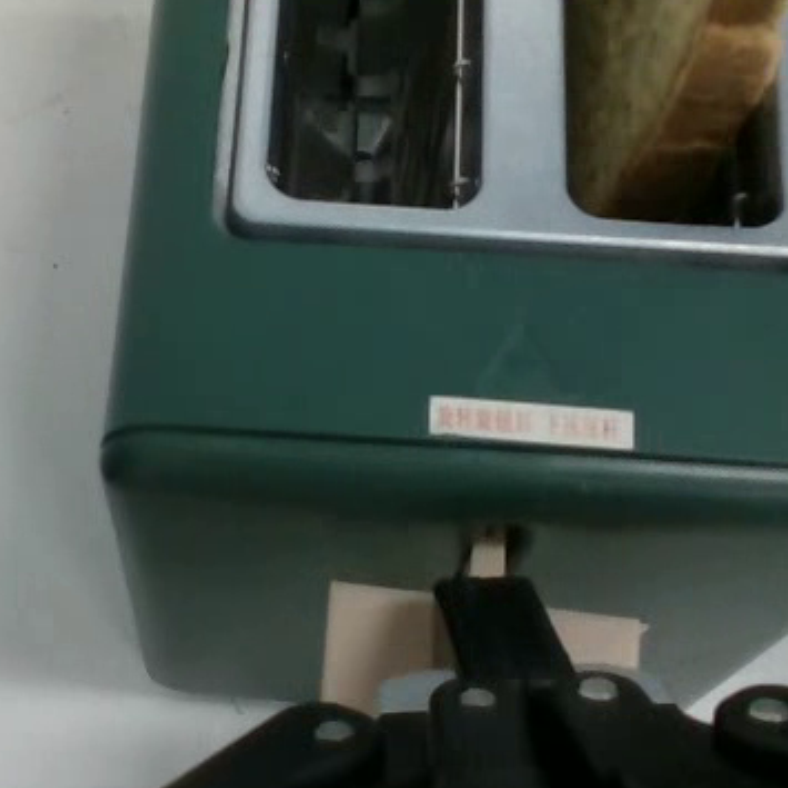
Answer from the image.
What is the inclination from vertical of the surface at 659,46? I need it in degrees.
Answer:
8
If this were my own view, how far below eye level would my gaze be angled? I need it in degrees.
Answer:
63
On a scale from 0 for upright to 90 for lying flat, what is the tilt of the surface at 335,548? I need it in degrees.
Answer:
1
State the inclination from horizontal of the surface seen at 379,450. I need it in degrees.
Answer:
17
